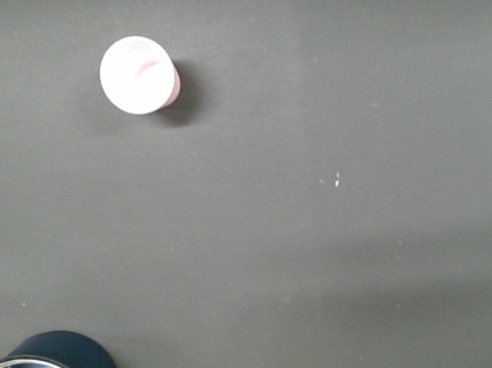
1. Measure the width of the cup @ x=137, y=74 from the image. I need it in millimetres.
77 millimetres.
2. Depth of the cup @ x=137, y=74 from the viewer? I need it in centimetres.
48.1 centimetres.
